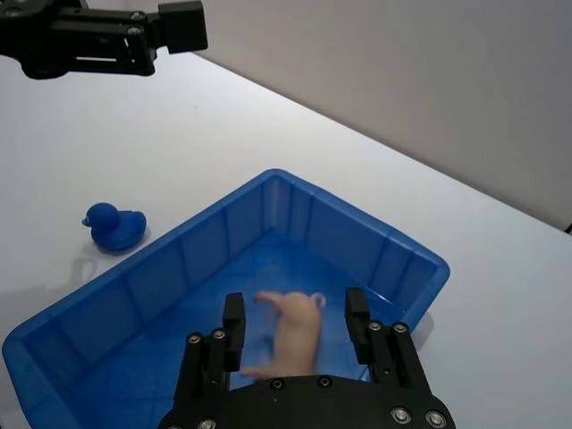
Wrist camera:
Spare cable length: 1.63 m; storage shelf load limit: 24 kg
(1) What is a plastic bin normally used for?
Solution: A plastic bin is normally used for storing or carrying things.
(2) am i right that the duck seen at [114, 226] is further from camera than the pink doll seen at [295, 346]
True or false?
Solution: True.
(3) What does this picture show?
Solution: A black robot gripper is reaching over a blue plastic bin holding a pinkish toy animal, with a blue toy duck on the white table nearby.
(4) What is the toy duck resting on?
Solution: The toy duck is on the white table.
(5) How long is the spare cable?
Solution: The spare cable is 1.63 m long.
